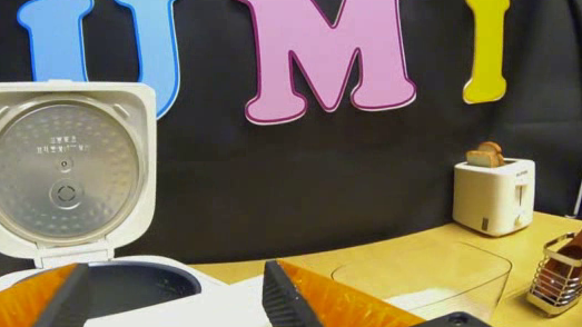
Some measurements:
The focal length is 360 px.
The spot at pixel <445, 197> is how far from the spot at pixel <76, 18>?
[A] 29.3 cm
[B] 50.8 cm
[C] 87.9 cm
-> C
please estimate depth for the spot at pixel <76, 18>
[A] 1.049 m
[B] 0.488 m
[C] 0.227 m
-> B
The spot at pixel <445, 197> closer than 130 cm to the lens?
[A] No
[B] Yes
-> B
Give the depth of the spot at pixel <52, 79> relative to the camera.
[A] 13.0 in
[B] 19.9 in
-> B
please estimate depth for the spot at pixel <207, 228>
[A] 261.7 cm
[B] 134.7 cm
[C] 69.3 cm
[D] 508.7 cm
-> C
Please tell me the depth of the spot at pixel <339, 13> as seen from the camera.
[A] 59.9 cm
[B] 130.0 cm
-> A
